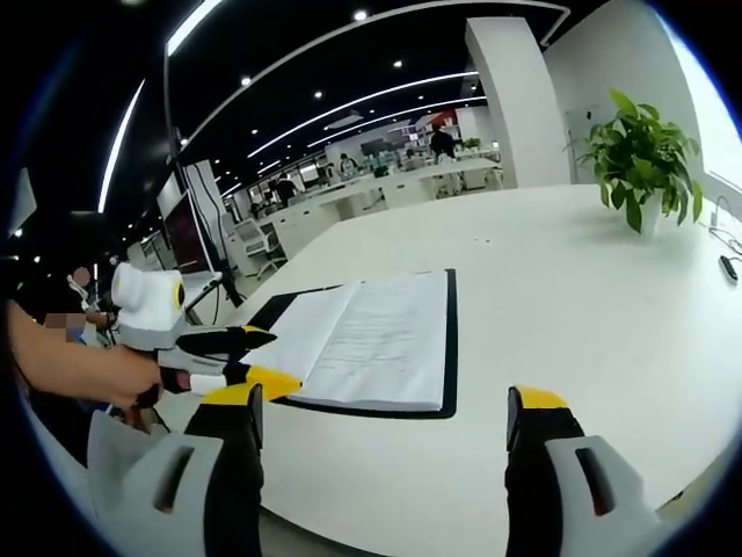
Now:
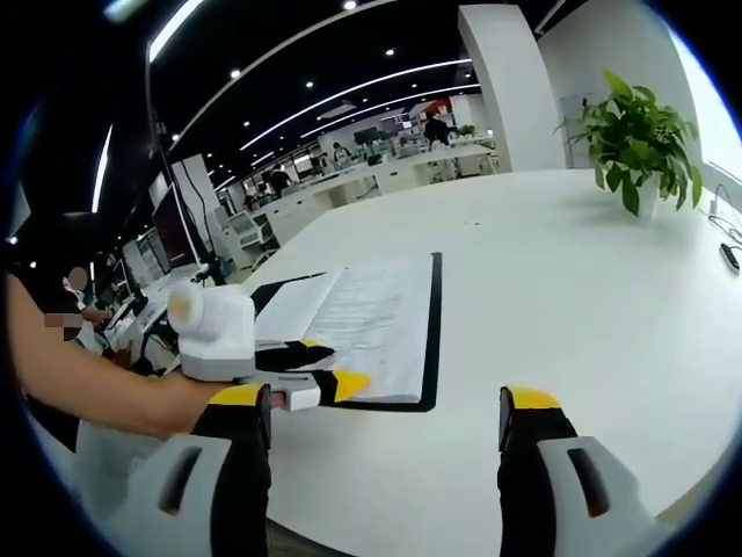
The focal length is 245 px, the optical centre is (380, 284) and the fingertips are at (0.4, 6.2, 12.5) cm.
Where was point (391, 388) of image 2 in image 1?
[412, 396]
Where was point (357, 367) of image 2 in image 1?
[378, 377]
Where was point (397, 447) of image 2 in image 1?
[418, 451]
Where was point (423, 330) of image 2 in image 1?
[441, 342]
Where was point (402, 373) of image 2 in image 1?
[423, 382]
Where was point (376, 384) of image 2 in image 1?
[397, 393]
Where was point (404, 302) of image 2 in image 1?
[421, 315]
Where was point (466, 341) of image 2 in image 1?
[482, 353]
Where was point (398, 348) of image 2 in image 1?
[417, 359]
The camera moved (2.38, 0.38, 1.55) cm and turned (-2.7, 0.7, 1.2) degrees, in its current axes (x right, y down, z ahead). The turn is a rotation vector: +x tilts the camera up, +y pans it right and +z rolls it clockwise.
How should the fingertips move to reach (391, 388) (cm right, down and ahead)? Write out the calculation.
Same point in image 1: (412, 396)
Lens distortion: too large to triangulate
Estimated depth ≈ 23.4 cm
Right of the camera ≈ 1.1 cm
Down from the camera ≈ 10.6 cm
From the fingertips = (right, down, depth) - fingertips = (1.1, 10.6, 23.4) - (0.4, 6.2, 12.5) = (0.7, 4.4, 10.9) cm
Would the fingertips close on that exact spot? no
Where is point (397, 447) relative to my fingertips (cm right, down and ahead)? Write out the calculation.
Same point in image 1: (418, 451)
Lens distortion: too large to triangulate
Estimated depth ≈ 18.6 cm
Right of the camera ≈ 1.5 cm
Down from the camera ≈ 14.7 cm
From the fingertips = (right, down, depth) - fingertips = (1.5, 14.7, 18.6) - (0.4, 6.2, 12.5) = (1.1, 8.5, 6.1) cm
Would the fingertips close on that exact spot? no
